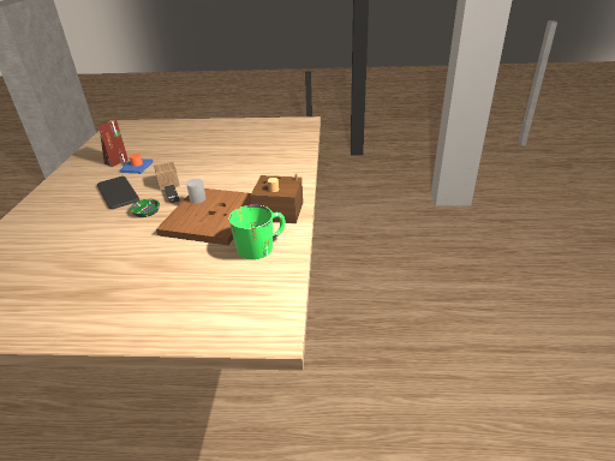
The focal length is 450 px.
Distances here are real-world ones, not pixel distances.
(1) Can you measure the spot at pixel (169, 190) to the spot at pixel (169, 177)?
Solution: approx. 4.1cm
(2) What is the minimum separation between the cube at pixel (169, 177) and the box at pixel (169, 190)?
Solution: approx. 1.0cm
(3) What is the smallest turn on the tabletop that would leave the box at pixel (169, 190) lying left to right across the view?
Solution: approx. 66 deg
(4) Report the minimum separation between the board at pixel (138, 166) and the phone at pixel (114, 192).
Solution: approx. 2.9cm
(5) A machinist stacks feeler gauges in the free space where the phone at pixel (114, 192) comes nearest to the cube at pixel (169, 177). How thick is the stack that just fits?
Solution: approx. 5.4cm
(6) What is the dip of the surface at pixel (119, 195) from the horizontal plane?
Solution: approx. 0 deg
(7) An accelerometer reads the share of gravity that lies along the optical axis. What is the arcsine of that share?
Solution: approx. 35 deg
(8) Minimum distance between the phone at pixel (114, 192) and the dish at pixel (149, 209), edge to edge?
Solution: approx. 2.0cm
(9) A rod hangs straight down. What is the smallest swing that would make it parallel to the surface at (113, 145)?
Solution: approx. 0 deg
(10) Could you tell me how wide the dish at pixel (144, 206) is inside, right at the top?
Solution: approx. 5.8cm
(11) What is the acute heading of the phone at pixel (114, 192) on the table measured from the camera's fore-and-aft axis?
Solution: approx. 31 deg
